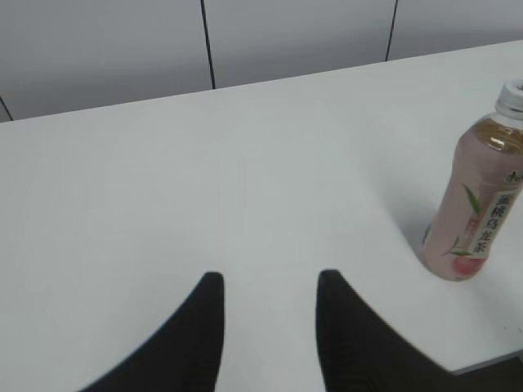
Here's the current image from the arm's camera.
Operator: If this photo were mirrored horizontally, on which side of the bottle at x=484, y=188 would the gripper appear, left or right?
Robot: right
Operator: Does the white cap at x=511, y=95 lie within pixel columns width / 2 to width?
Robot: yes
